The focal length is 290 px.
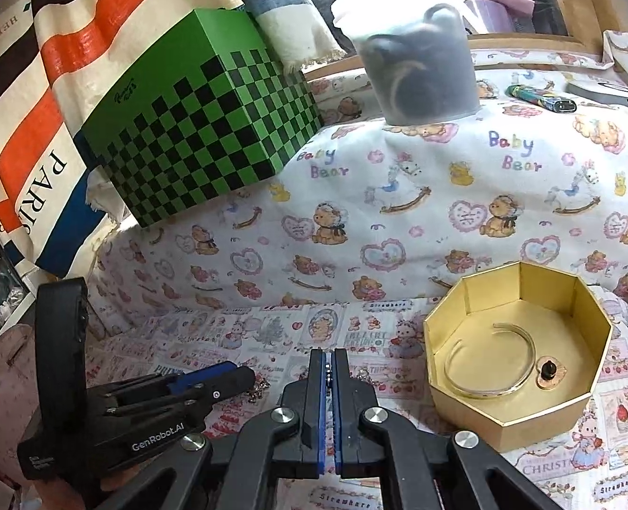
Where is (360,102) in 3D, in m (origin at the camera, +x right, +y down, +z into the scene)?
(0.044, -0.151, 0.255)

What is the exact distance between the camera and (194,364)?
0.883 feet

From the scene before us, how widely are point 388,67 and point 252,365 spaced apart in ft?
0.861

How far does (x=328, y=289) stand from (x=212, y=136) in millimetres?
169

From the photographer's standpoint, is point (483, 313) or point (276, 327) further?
point (276, 327)

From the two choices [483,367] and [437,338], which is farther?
[437,338]

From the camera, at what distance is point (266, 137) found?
17.9cm

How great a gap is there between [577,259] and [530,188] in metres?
0.087

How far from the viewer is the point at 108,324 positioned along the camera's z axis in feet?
1.580

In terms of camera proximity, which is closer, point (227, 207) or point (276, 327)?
point (227, 207)

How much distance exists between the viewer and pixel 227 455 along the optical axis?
0.061m

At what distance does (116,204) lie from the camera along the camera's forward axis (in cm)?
29.9

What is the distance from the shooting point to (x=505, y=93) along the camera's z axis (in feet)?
0.620

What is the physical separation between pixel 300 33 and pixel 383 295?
23.3 cm

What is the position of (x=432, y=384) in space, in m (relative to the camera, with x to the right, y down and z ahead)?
(0.062, 0.067, 0.133)

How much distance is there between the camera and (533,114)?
5.21 inches

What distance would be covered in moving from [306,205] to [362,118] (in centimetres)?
10.9

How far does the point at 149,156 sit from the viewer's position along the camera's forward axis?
0.199 meters

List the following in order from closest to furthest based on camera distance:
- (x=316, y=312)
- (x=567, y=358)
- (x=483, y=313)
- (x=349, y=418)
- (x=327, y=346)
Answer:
(x=349, y=418) → (x=567, y=358) → (x=483, y=313) → (x=327, y=346) → (x=316, y=312)

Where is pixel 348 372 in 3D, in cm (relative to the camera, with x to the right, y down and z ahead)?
(1.2, 4.3, 10.0)

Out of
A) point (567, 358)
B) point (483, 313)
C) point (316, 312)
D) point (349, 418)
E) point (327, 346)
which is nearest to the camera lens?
point (349, 418)

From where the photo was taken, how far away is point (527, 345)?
15.3 cm

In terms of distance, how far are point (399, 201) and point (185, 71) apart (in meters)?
0.172
